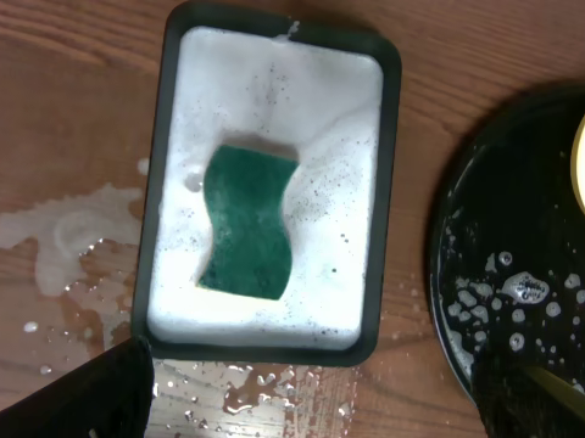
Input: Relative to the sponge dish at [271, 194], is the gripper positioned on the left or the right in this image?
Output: Right
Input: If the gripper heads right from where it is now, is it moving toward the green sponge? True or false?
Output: False
